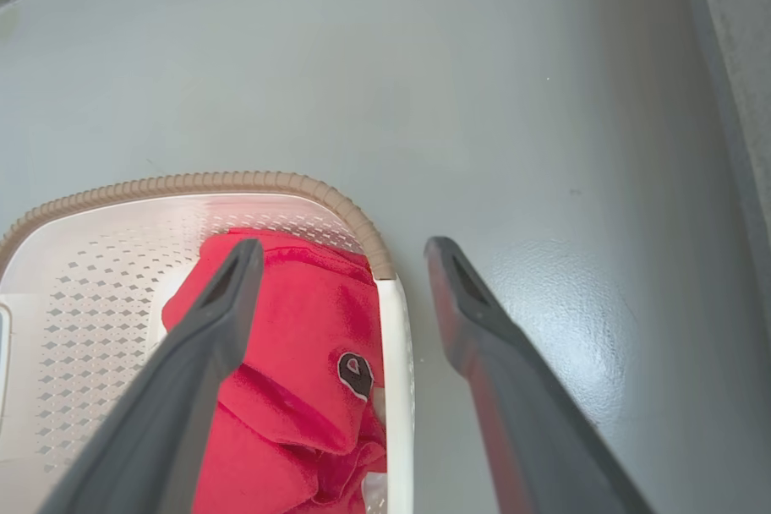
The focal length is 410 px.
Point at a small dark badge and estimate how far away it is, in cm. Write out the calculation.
Location: (356, 372)
Edge pixels: (340, 358), (371, 387)
Apparent size = √((371 − 340)² + (387 − 358)²) = 42 px
Real size ≈ 2.4 cm
Depth = focal length × real size ÷ apparent size = 410 × 2.4 ÷ 42 = 23.4 cm
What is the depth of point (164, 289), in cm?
35.7
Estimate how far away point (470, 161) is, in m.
0.309
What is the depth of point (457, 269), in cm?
9.6
